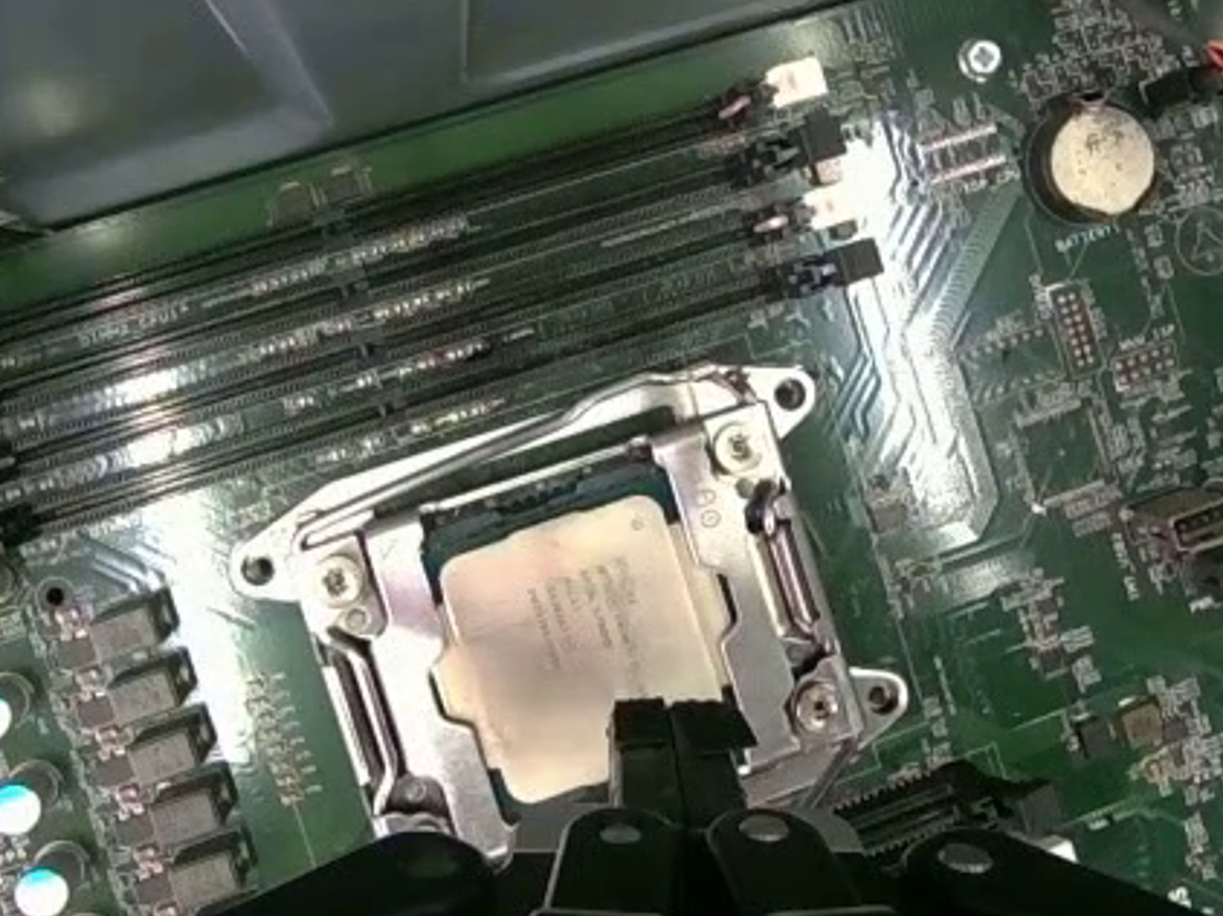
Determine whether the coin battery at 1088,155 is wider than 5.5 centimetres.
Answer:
no
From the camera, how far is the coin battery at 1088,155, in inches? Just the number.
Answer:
8.0
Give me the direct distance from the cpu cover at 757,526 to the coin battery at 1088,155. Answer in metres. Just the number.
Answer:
0.088
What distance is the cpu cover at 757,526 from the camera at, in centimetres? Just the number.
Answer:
19.4
